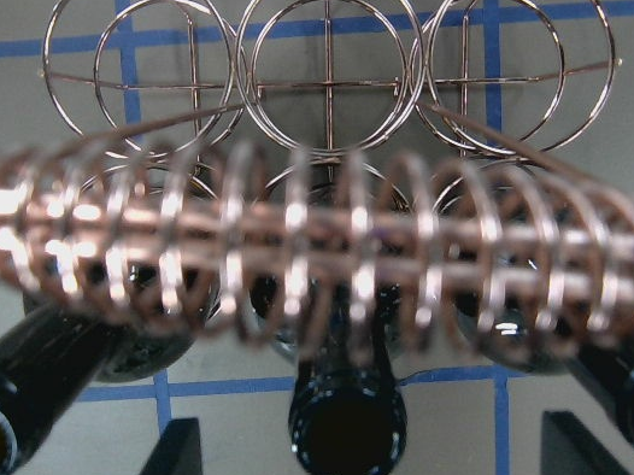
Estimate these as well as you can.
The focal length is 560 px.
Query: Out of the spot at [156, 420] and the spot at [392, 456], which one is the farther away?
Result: spot at [156, 420]
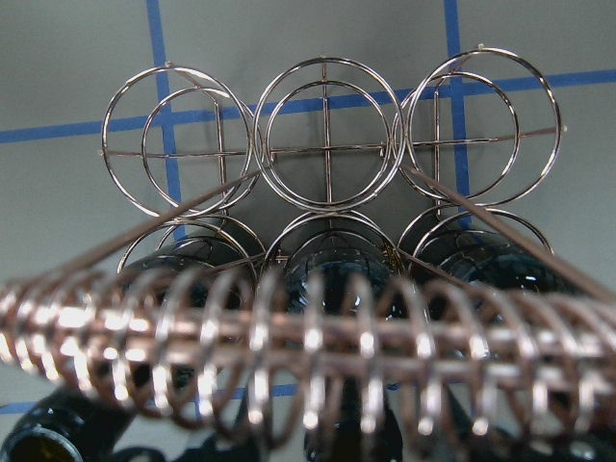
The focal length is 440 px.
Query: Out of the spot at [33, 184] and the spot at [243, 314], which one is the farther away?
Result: spot at [33, 184]
